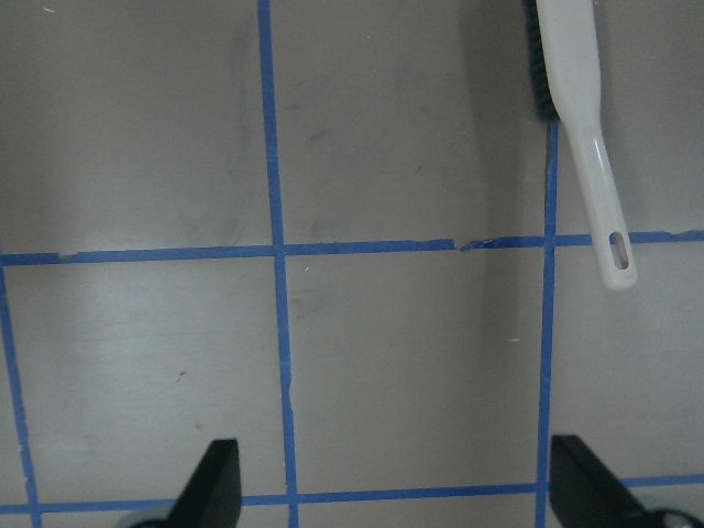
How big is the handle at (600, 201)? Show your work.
Physical size ~ 12.3 cm
Endpoints: (582, 127), (623, 290)
Size in pixels = sqrt((623 - 582)**2 + (290 - 127)**2) = 168 px
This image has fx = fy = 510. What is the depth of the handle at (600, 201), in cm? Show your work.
Depth = focal length * physical size / size in pixels = 510 * 12.3 / 168 = 37.3 cm
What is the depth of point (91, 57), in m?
0.411
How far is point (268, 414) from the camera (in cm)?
46.8
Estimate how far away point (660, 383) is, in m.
0.473
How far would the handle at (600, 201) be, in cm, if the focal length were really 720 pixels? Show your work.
Depth = focal length * physical size / size in pixels = 720 * 12.3 / 168 = 52.7 cm
